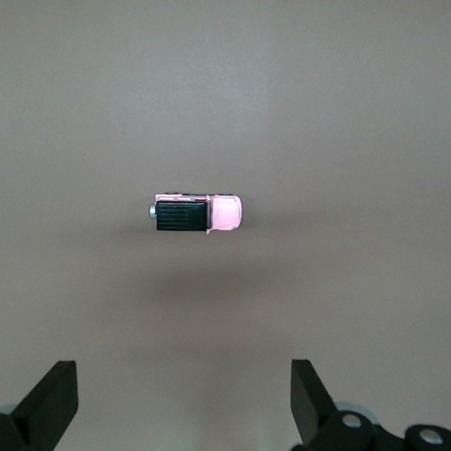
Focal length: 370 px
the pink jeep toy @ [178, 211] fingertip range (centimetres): 34.6
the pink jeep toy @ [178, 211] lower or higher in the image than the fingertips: higher
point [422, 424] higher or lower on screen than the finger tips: lower
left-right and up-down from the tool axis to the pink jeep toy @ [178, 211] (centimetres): left by 3.0, up by 5.7
